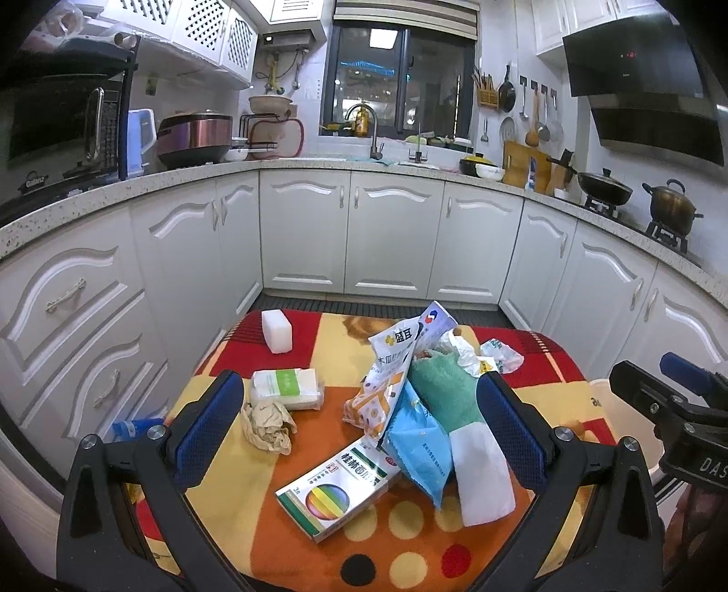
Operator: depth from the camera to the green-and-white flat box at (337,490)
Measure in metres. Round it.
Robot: 0.18 metres
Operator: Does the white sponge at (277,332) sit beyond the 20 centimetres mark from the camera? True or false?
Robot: True
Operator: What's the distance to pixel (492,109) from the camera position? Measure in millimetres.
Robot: 1439 millimetres
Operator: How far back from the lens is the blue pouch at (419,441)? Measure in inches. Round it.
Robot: 7 inches
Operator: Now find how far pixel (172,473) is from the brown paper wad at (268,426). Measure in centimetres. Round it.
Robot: 19 centimetres
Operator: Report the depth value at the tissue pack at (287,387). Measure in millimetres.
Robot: 288 millimetres
